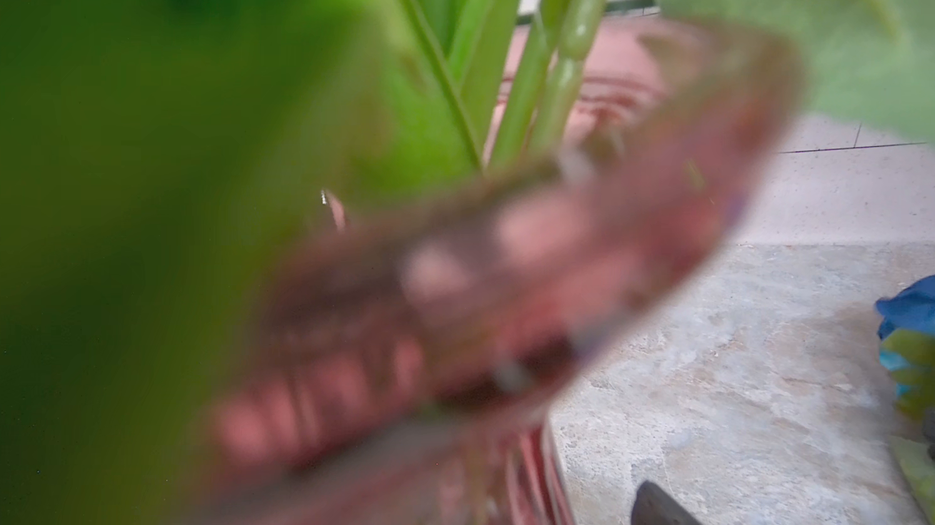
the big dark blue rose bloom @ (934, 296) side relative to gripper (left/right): right
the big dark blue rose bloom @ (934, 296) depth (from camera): 208 mm
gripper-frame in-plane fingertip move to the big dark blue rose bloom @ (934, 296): right: 240 mm, down: 27 mm
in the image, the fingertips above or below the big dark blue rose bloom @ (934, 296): below
